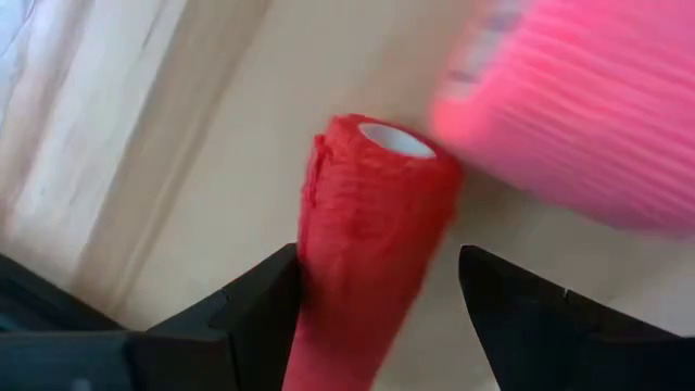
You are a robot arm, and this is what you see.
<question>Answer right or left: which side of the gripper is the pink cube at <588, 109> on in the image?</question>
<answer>right</answer>
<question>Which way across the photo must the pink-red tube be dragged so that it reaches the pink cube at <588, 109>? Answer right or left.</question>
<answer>right</answer>
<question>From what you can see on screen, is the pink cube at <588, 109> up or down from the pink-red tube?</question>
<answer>up</answer>
